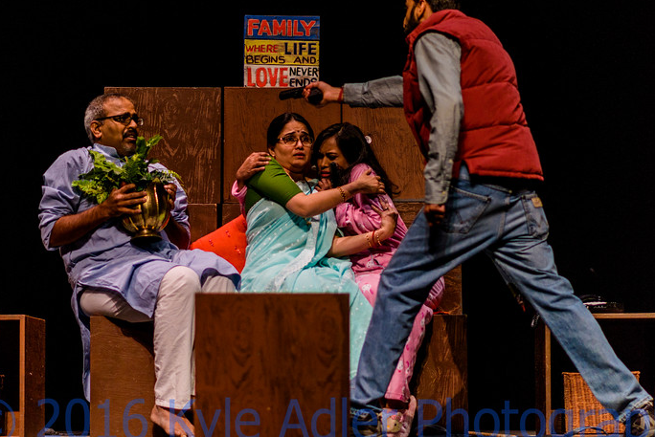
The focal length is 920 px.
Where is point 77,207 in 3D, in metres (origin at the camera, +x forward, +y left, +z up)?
(3.63, 0.98, 0.04)

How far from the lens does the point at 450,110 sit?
111 inches

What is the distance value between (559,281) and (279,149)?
1.45m

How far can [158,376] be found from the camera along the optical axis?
333cm

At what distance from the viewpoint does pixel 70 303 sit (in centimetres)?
463

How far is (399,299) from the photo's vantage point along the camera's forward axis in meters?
2.96

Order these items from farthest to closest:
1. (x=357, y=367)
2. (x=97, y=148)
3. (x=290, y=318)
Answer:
1. (x=97, y=148)
2. (x=357, y=367)
3. (x=290, y=318)

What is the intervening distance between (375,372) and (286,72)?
1837mm

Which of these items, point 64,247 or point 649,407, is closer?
point 649,407

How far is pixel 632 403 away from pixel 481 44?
123 centimetres

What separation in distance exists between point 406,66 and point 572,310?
0.97 metres

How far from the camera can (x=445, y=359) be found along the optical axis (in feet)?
12.2

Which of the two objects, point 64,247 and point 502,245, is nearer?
point 502,245

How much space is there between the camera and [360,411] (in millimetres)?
2956

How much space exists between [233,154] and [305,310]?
1.68 metres

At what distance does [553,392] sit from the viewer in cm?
451

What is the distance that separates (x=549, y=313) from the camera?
2.93m

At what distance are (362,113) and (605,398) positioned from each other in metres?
1.80

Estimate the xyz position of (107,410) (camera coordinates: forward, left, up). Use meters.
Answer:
(3.49, 0.83, -0.73)

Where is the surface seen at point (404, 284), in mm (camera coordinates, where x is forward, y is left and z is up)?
(2962, -248, -213)

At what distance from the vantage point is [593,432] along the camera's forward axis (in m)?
3.82

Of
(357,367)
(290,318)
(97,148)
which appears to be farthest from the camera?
(97,148)
